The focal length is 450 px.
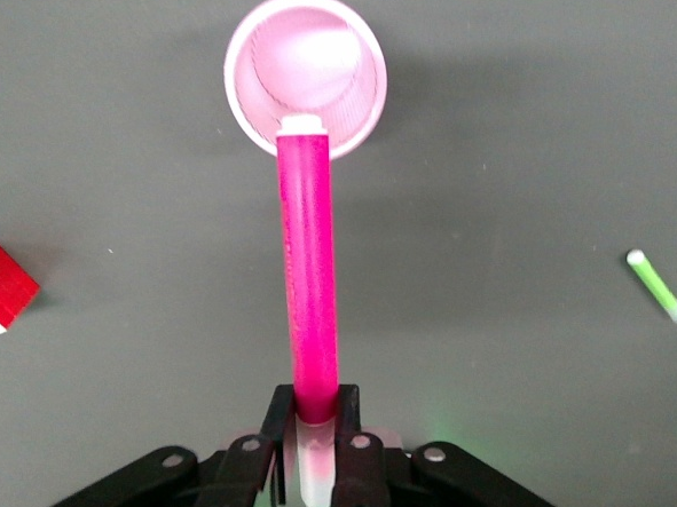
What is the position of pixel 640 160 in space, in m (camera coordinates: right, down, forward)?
(0.274, -0.084, 0.395)

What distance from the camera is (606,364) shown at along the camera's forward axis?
0.542 m

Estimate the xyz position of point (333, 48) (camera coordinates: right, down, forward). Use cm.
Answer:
(-0.3, -14.9, 32.4)

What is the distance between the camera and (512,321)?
492 millimetres

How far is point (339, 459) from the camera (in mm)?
110

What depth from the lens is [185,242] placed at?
1.344ft

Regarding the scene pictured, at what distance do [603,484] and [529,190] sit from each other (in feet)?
1.919

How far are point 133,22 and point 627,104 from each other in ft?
1.279

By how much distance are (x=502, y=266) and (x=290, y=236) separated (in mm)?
366

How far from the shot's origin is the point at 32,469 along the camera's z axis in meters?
0.579

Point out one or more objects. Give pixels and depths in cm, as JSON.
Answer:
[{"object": "pink cup", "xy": [305, 76], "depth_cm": 33.3}, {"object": "green pen", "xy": [656, 287], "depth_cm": 46.3}, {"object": "marker", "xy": [307, 292], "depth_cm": 13.3}]

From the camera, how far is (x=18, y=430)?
53.5 cm

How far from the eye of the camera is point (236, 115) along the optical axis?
25.5 cm

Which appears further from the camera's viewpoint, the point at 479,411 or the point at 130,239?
the point at 479,411

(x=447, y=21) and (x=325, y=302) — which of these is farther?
(x=447, y=21)

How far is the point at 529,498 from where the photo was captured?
92 mm

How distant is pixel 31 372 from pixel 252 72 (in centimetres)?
41.4

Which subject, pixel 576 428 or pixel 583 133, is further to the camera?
pixel 576 428
